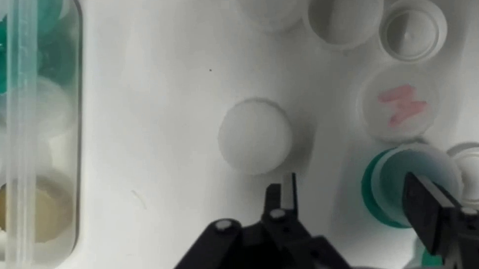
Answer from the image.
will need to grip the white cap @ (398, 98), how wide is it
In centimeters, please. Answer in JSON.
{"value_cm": 4.0}
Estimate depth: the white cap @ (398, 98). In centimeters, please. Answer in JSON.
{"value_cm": 16.9}
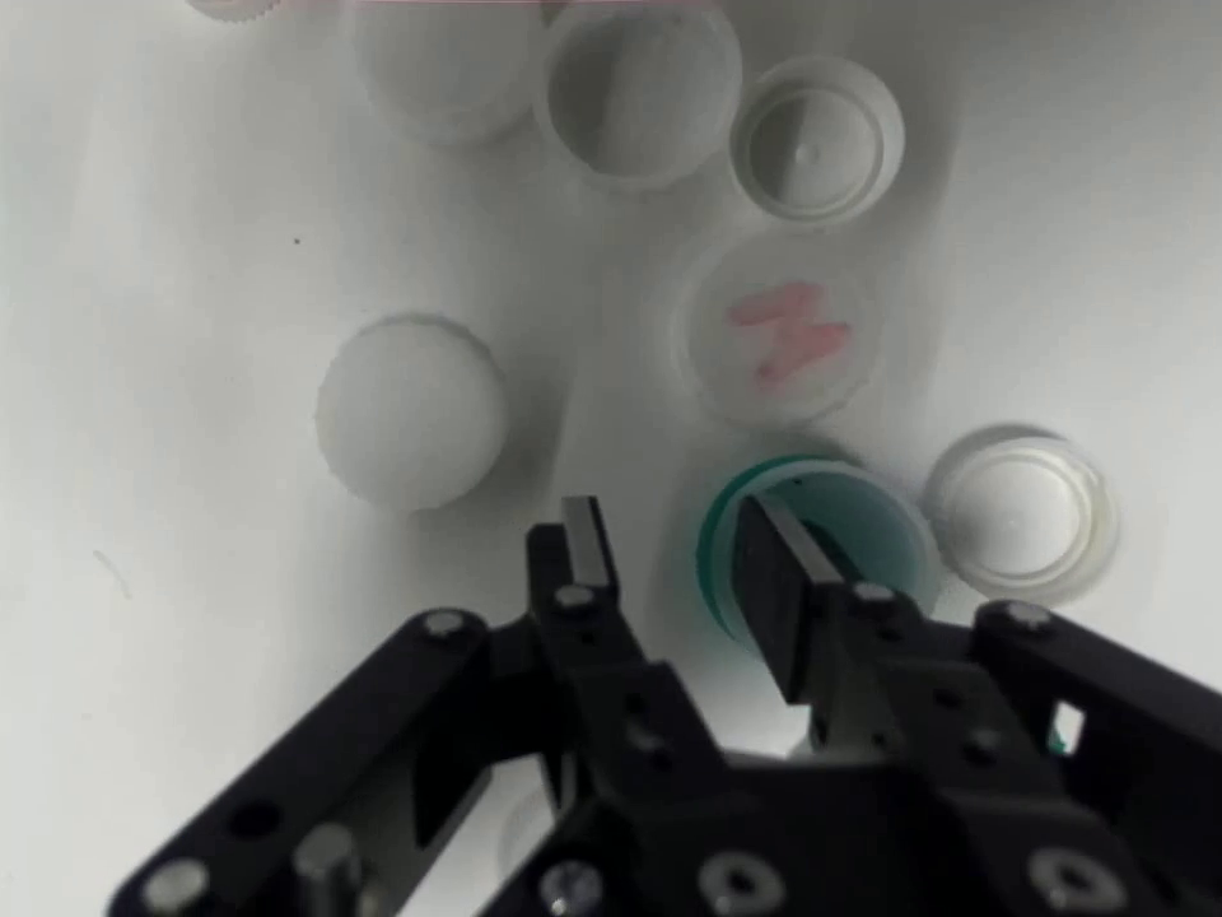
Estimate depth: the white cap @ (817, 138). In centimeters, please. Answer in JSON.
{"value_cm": 17.3}
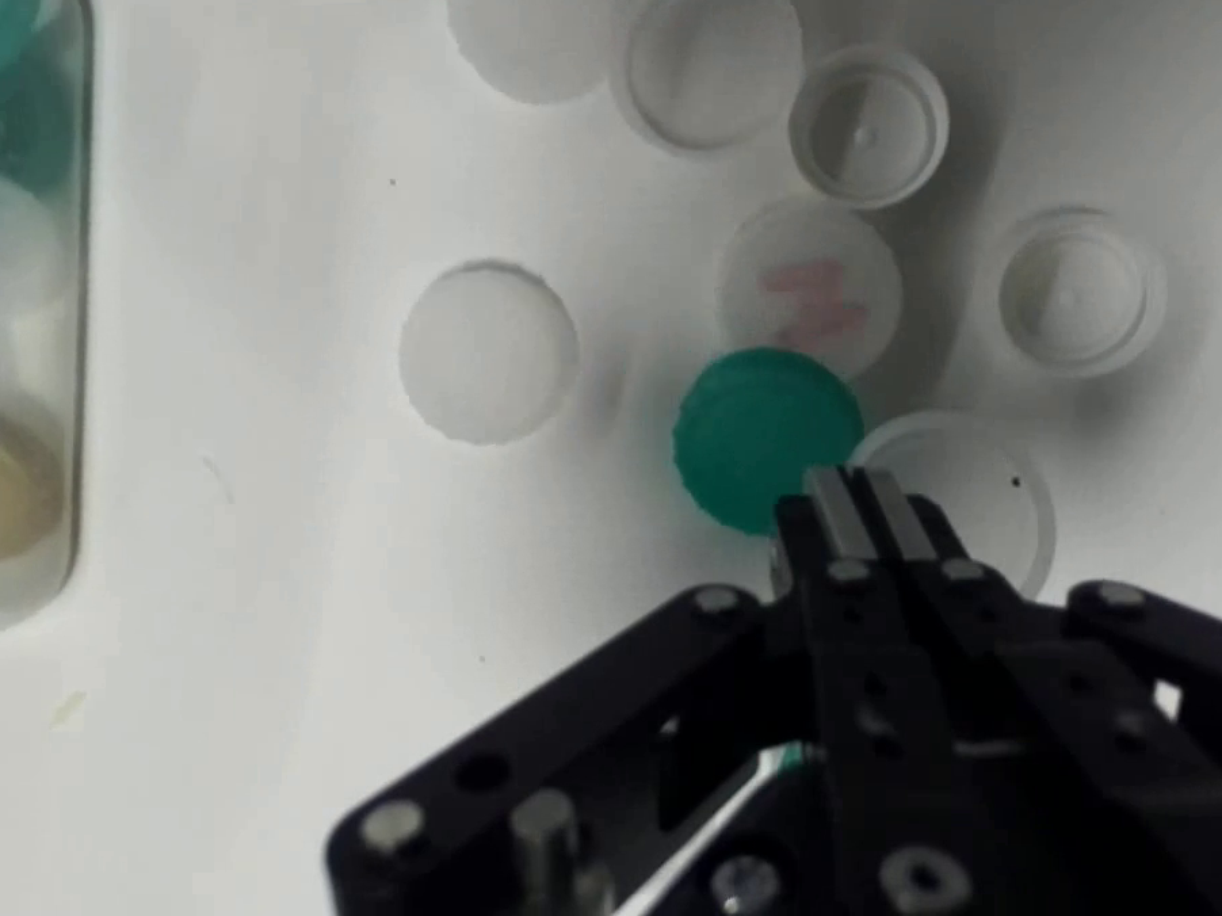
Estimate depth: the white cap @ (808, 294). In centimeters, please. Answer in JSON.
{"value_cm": 19.6}
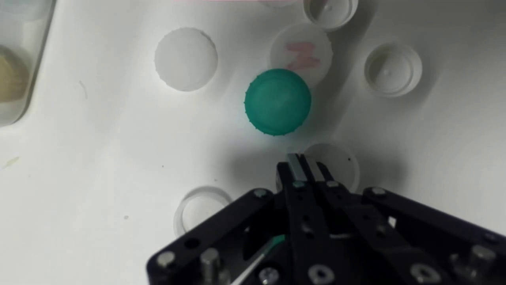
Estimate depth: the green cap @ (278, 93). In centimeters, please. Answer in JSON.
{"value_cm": 15.7}
